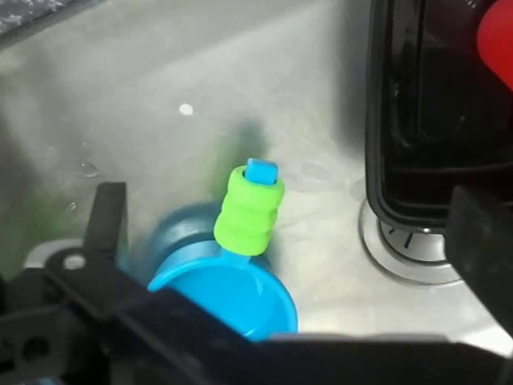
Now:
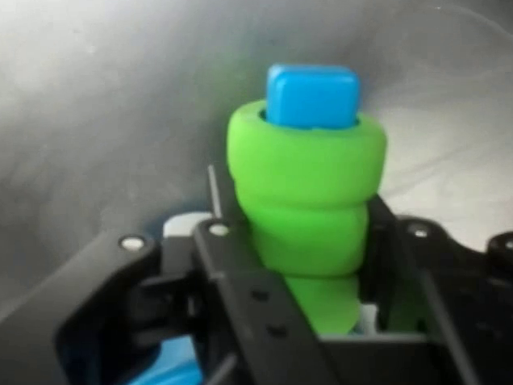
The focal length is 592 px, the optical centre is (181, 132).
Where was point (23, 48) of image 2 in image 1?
[145, 140]
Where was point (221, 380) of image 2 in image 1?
on the gripper
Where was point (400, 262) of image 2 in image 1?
on the gripper
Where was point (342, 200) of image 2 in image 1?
[262, 220]
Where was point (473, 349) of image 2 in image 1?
on the gripper
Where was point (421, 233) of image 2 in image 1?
on the gripper
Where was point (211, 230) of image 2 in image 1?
on the gripper
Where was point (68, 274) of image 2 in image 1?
on the gripper
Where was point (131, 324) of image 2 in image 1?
on the gripper
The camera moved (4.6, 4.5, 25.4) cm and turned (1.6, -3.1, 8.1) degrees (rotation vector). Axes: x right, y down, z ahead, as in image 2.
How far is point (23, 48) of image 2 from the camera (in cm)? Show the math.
Match in image 1: (145, 140)
Lens distortion: small
Corrected for the turn = (145, 140) rotated by (-1.6, 3.1, -8.1) degrees = (180, 159)
Disparity in x = 180 - 23 = 157 px
Pixels from centre = 180 - 181 = -1 px
Depth = (focal length * move right - pixels from centre * move ahead) / disparity = (592 * 4.6 - (-1) * 25.4) / 157 = (2723.2 - (-25.4)) / 157 = 2748.6 / 157 = 17.5 cm
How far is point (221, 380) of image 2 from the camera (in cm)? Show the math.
Match in image 1: it moves with the camera, so can't triangulate
Estimated depth: about 8.7 cm
